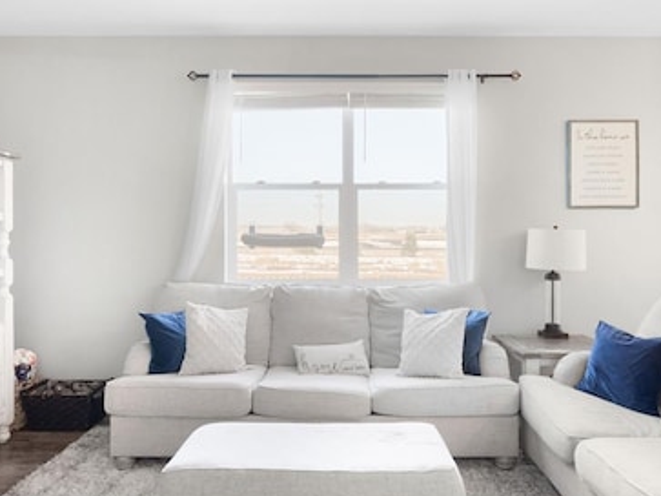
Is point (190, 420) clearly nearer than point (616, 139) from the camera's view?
Yes

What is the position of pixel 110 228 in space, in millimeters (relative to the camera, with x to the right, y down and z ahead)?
(-1543, -136, 4139)

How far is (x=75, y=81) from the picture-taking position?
412cm

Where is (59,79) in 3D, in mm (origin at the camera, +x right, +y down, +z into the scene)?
(-1897, -1182, 4126)

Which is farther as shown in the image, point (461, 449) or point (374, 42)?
point (374, 42)

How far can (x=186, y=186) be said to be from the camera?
13.5 ft

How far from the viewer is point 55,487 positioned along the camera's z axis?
289 centimetres

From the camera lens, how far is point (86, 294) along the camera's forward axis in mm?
4147

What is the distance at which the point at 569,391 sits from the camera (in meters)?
2.87

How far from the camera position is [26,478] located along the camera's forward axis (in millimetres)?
3004

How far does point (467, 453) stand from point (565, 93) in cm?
254

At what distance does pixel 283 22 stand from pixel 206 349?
213cm

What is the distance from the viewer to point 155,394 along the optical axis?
10.3 ft

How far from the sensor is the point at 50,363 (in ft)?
13.7

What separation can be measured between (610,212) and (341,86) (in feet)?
6.86

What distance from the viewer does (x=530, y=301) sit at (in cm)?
406

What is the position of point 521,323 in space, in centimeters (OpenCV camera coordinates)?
(135, 53, 408)

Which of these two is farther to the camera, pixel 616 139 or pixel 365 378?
pixel 616 139

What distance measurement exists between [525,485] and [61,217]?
3.42 m

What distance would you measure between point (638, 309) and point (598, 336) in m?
1.34

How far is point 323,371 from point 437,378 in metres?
0.67
